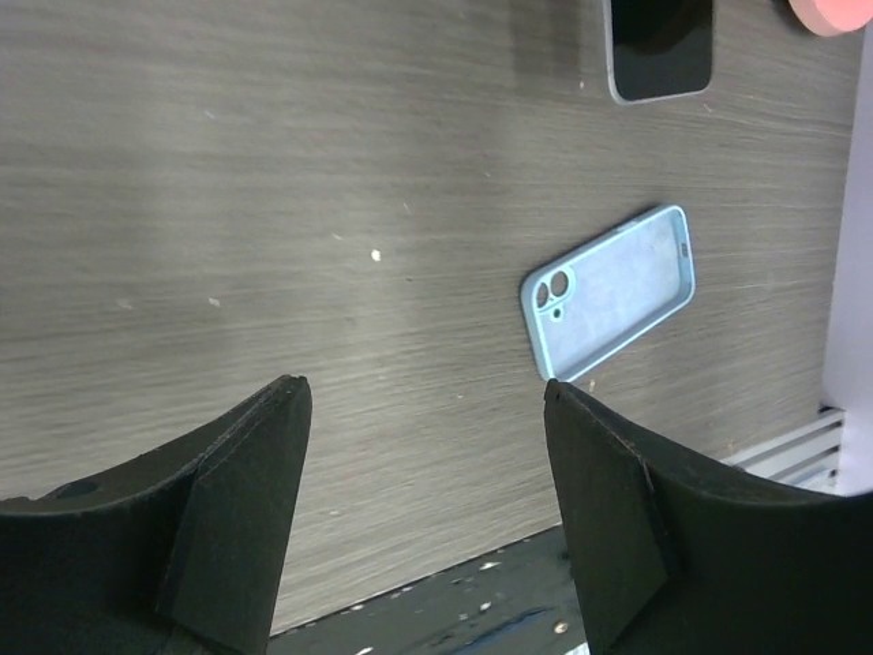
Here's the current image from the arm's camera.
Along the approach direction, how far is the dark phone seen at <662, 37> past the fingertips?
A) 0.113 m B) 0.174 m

B) 0.174 m

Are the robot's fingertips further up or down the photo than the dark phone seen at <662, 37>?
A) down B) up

A) down

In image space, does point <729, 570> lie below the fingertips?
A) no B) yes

B) yes

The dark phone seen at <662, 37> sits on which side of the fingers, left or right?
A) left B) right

B) right

